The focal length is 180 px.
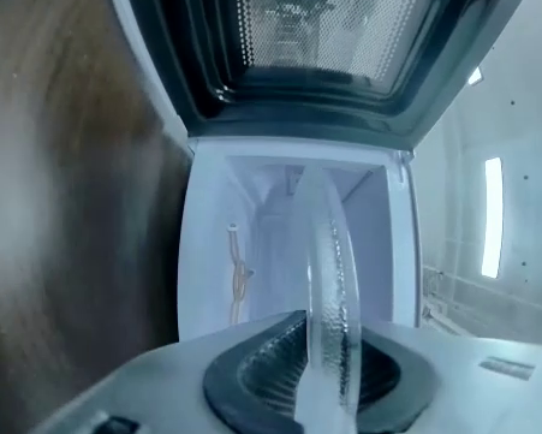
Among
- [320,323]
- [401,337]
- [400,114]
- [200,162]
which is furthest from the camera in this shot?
[200,162]

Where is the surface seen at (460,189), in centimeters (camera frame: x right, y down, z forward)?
(298.2, -49.5, 191.9)

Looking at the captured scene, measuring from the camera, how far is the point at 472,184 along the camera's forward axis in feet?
5.51

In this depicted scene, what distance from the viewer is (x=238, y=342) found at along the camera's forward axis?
2.87 inches

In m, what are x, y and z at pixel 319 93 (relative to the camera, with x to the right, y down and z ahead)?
(0.039, -0.112, 0.141)

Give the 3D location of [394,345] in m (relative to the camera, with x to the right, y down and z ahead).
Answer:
(0.049, 0.054, 0.054)

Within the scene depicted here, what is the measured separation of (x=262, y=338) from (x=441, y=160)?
4020 mm

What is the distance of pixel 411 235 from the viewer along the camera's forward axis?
5.96 inches

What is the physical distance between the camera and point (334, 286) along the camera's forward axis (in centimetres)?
8.8

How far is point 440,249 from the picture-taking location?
7.378ft

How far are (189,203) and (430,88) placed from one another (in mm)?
250

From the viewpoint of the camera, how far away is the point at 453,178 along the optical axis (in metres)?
2.08

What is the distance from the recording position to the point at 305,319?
89mm

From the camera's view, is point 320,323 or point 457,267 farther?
point 457,267

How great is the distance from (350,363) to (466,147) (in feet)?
12.11

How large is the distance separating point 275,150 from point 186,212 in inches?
4.20

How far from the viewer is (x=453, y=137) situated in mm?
2040

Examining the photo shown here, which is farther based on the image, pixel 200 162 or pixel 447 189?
pixel 447 189

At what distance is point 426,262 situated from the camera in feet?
8.41

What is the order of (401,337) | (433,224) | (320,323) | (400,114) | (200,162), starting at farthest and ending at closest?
(433,224), (200,162), (400,114), (320,323), (401,337)

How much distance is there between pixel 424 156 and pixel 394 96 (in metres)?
4.25

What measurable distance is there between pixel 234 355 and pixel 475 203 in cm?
334.4
